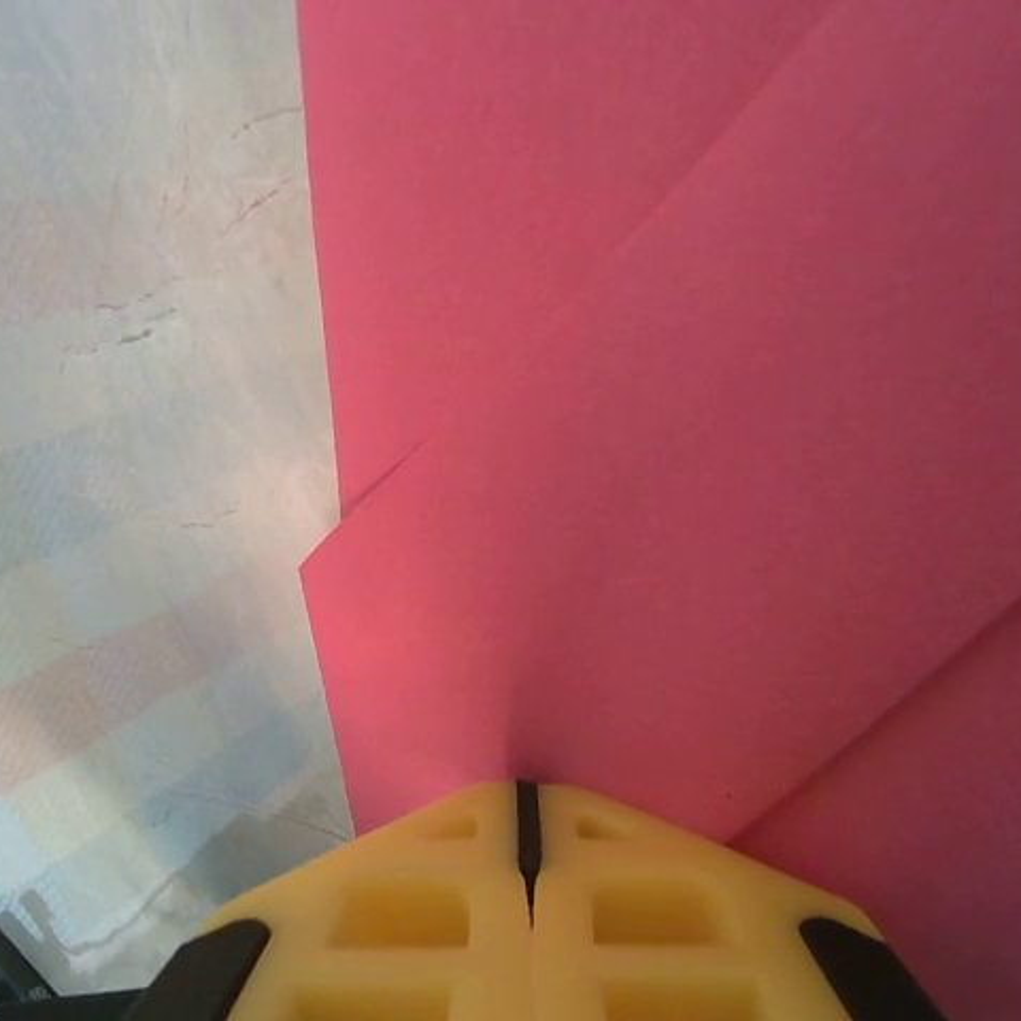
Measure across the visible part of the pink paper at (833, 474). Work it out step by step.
True size: about 3.5 cm
Opposite edges: (616, 253), (983, 626)
Size in the image = sqrt((983 - 616)^2 + (626 - 253)^2) = 523 px
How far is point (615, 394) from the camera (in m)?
0.065
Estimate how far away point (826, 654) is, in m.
0.061
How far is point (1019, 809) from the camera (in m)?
0.057
